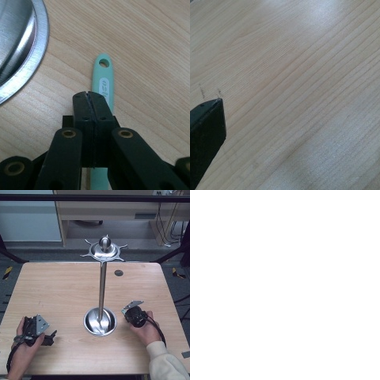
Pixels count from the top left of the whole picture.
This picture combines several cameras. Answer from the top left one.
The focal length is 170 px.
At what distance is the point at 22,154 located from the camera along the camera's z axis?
9.9 centimetres

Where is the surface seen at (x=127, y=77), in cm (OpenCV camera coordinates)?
(2.3, -1.3, 13.4)

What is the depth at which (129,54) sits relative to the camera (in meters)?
0.141

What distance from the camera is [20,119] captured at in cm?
10.5

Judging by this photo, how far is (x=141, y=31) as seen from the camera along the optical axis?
0.151 m

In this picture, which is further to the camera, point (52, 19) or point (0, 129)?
point (52, 19)

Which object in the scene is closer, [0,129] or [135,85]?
[0,129]

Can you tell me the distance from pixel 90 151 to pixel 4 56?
87 millimetres

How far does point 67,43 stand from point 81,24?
2.2cm

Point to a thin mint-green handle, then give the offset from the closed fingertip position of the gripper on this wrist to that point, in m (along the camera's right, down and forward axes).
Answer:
(103, 79), offset (0.011, -0.017, 0.008)

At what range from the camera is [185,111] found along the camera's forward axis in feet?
0.450

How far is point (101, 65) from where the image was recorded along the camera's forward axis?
130 mm

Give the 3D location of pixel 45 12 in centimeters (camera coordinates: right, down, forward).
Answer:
(-3.9, -6.5, 13.0)

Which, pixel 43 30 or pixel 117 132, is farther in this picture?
pixel 43 30

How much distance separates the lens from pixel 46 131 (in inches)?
4.21

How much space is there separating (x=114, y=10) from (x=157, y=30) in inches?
1.62

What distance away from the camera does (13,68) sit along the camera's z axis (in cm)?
11.1

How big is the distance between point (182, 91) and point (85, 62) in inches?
3.07
